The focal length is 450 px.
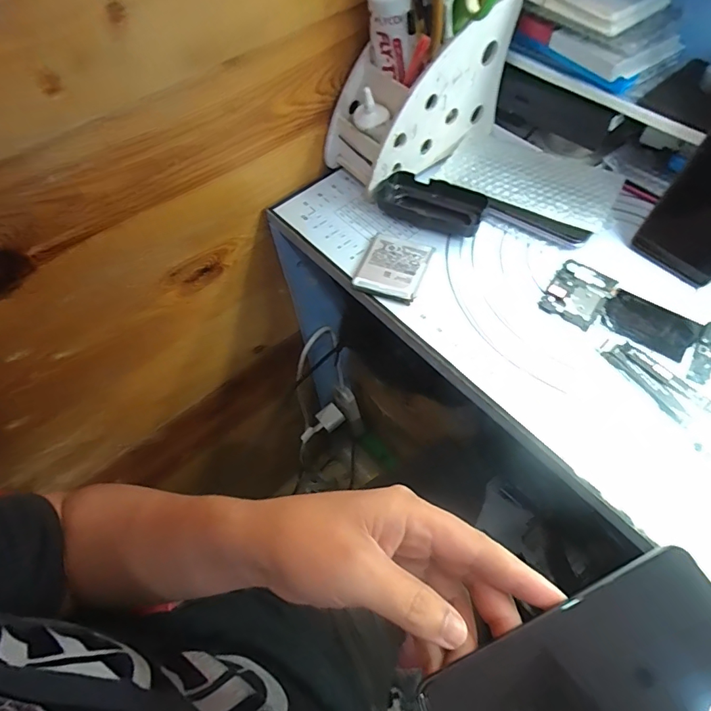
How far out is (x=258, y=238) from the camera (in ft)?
1.681

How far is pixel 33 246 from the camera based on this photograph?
36.1 centimetres

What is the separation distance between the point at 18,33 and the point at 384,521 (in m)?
0.348

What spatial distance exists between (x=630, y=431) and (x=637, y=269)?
0.163m

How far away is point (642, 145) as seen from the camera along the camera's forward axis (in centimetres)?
47.2

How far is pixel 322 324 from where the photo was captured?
2.181 ft

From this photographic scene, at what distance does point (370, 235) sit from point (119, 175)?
228 mm

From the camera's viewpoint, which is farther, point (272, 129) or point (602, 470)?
point (272, 129)

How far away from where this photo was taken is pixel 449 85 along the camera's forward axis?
0.433 meters

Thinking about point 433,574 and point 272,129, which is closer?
point 433,574

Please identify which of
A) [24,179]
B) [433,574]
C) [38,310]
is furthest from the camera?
[38,310]

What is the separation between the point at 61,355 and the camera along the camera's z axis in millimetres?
446

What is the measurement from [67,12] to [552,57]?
40.3cm

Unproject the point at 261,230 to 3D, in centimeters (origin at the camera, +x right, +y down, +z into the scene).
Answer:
(-10.5, -13.9, 50.7)

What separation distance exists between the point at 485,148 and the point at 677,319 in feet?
0.840

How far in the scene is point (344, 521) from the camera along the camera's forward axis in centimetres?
22.5

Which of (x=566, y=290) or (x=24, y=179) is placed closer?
(x=24, y=179)

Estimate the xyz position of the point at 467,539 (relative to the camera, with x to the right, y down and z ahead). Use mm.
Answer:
(57, 93, 229)

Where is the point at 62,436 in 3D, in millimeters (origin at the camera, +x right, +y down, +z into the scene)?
(-330, 91, 512)

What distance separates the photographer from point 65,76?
0.300 m

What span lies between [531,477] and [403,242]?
475 mm

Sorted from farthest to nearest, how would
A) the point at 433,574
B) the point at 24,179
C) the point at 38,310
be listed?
the point at 38,310 > the point at 24,179 > the point at 433,574

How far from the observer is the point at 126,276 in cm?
43.5
